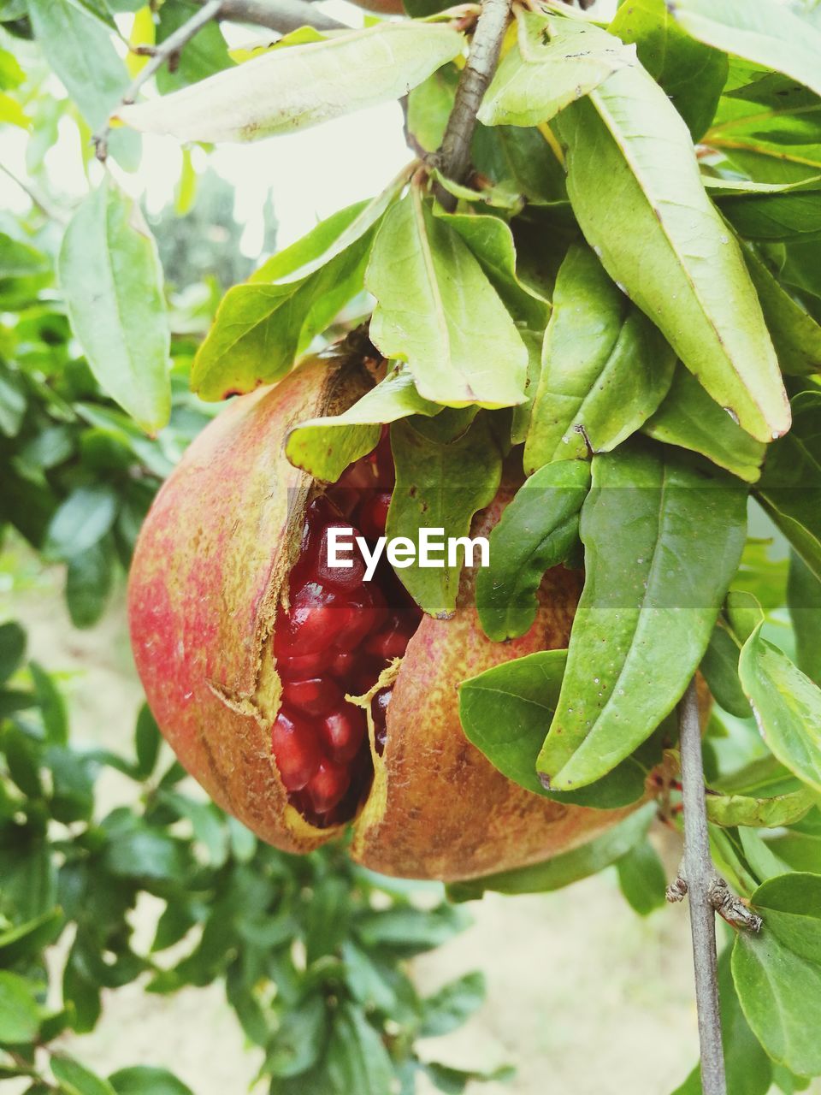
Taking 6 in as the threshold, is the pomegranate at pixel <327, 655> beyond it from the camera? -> yes
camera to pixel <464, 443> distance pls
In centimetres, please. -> It's roughly 24.0 cm from the lens.
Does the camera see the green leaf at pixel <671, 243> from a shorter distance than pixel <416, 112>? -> yes
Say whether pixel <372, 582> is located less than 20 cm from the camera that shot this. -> no
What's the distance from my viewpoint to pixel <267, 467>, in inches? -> Looks like 9.8 in.
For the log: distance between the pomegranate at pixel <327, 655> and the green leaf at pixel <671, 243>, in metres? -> Best guess: 0.092 m.
